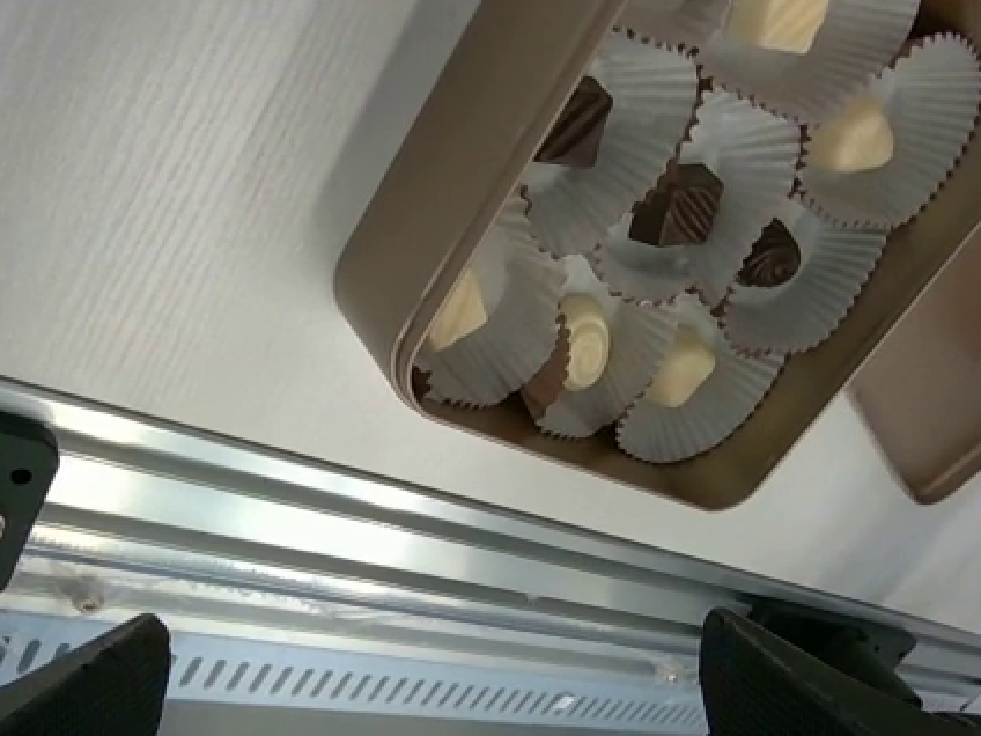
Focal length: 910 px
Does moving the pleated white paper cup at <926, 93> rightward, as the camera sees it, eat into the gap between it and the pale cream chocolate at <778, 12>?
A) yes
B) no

B

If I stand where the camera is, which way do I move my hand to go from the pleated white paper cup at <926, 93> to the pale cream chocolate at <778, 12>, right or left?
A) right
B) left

B

